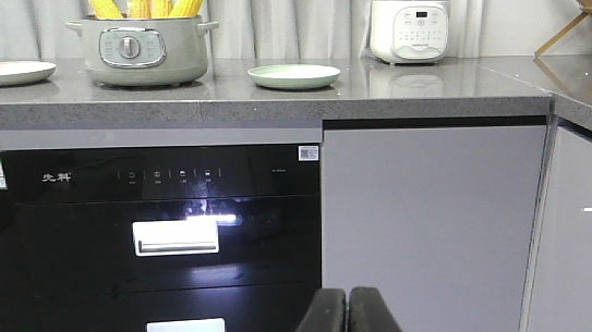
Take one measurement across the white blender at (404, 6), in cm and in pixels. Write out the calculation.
Actual size: about 20.3 cm
Edges: (372, 6), (448, 6)
Size in the image = 448 - 372 = 76 px
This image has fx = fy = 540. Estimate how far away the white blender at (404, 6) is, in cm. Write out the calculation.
Depth = focal length * actual size / size in the image = 540 * 20.3 / 76 = 144.2 cm
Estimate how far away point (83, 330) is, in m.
1.166
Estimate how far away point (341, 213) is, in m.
1.131
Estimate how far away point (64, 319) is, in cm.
115.1
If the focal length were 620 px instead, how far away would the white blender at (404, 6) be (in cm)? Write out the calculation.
Depth = focal length * actual size / size in the image = 620 * 20.3 / 76 = 165.6 cm
